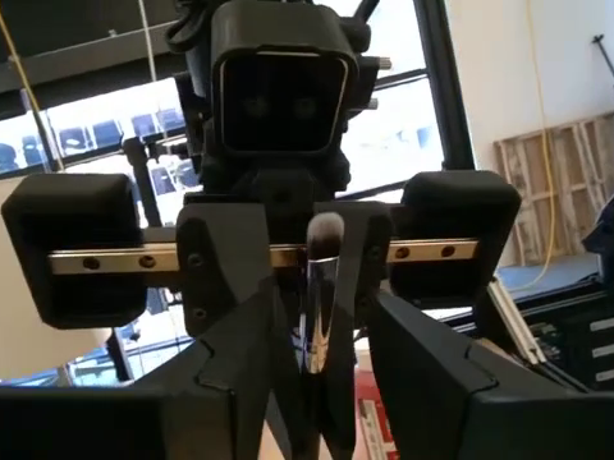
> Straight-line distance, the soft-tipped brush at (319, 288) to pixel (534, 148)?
They're about 3.43 m apart.
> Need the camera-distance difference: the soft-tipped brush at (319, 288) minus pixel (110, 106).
Close to -2.67 m.
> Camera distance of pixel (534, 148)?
3.07 m or so.
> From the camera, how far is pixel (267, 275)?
Maybe 0.13 m.
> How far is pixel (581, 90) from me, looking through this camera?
It's about 3.00 m away.
